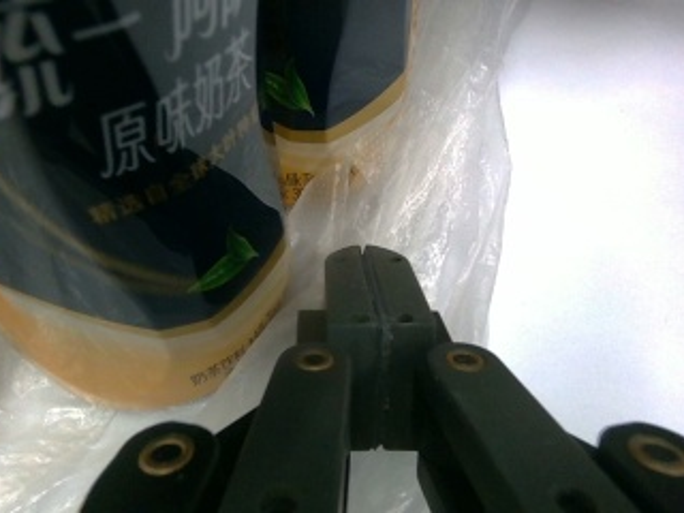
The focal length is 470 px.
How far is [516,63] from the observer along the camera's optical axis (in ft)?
0.59

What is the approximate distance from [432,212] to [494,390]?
0.06 metres

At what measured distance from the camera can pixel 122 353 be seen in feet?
0.24

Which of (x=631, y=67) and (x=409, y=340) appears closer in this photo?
(x=409, y=340)

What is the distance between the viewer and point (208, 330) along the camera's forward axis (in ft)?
0.26

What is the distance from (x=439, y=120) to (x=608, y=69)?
90mm

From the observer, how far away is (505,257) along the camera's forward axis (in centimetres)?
12.8

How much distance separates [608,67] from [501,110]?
0.06m

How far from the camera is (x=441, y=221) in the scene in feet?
0.39

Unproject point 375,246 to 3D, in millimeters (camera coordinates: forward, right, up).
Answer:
(108, 7, 2)

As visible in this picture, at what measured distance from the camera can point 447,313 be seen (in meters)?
0.10

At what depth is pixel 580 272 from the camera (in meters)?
0.13

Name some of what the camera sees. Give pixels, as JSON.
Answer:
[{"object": "clear plastic bag", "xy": [443, 180]}]

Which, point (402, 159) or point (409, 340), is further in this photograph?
point (402, 159)

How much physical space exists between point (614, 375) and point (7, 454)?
5.15 inches

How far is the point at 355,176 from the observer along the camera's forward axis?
4.48 inches

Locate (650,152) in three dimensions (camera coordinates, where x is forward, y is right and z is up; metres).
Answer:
(0.162, 0.104, 0.035)

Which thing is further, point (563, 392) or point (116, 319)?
point (563, 392)
